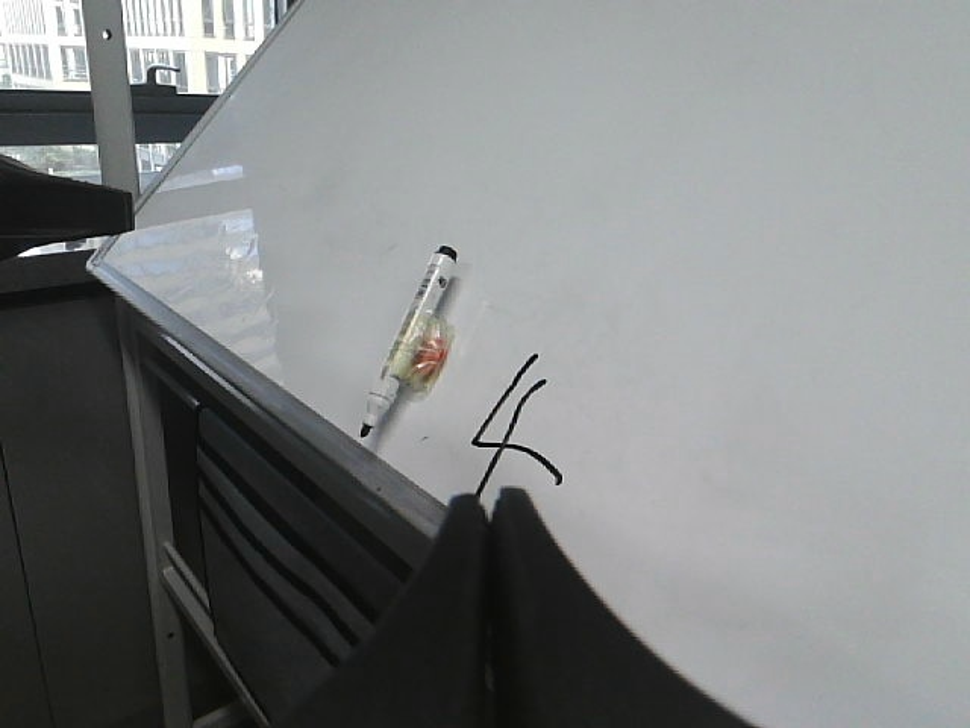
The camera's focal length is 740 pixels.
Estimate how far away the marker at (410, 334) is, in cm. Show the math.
Real size ≈ 13.0 cm
Edge pixels: (364, 435), (450, 248)
Size in the image = √((450 - 364)² + (435 - 248)²) = 206 px
Depth = focal length · real size / size in the image = 740 · 13.0 / 206 = 46.7 cm
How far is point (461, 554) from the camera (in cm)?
9.1
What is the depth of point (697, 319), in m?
0.368
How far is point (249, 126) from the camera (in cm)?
79.2
